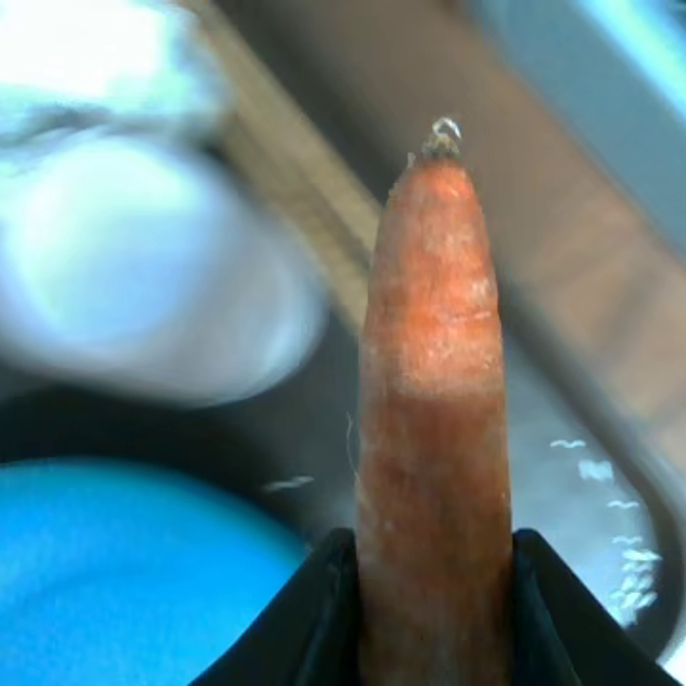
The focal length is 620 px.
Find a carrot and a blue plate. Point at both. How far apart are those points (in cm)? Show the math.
Carrot: at (435, 467), depth: about 8.3 cm
Blue plate: at (60, 570), depth: about 21.3 cm
Offset across the image: about 14.3 cm
Depth offset = 21.3 - 8.3 = 13.0 cm
Straight-line distance = sqrt(offset across the image^2 + depth offset^2) = sqrt(14.3^2 + 13.0^2) = 19.3 cm
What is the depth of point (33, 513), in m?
0.21
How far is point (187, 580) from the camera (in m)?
0.21
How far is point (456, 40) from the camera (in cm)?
24.1
